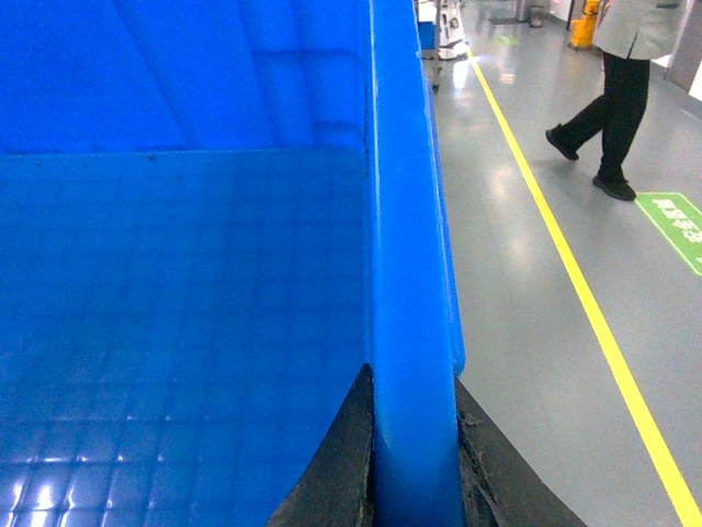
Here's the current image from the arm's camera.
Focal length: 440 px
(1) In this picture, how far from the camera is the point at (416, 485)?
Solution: Roughly 7.2 centimetres.
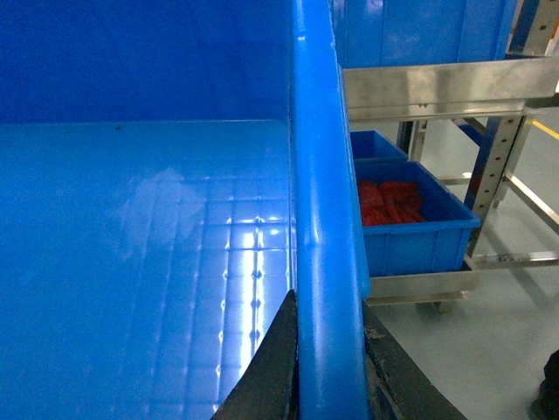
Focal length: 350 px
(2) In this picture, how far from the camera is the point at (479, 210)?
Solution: Roughly 107.1 centimetres.
